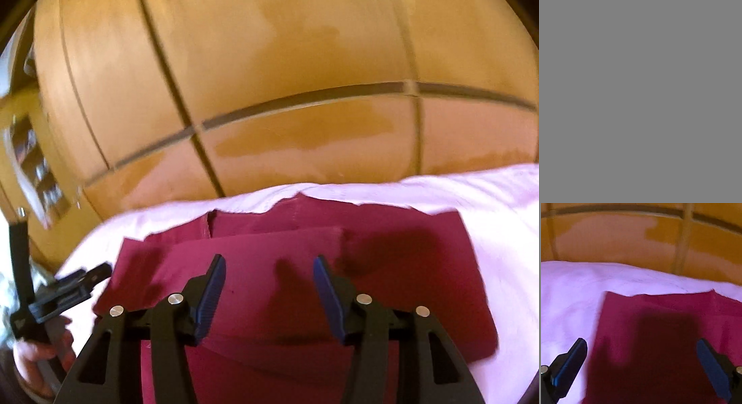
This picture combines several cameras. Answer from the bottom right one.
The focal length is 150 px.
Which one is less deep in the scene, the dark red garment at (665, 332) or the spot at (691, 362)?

the spot at (691, 362)

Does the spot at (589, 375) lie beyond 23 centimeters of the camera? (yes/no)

no

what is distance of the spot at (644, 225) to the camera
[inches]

12.0 inches

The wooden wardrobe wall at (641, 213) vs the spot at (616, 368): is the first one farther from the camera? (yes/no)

yes

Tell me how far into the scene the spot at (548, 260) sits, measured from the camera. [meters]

0.419 meters

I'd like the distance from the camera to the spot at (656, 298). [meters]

0.225 meters

